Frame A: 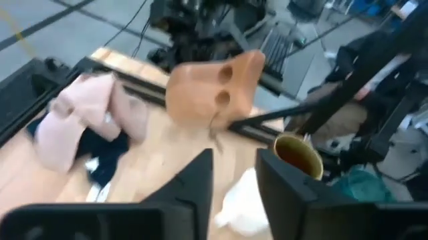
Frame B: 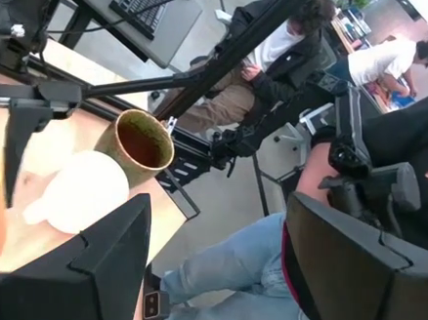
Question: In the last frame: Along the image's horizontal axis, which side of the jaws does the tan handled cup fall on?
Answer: left

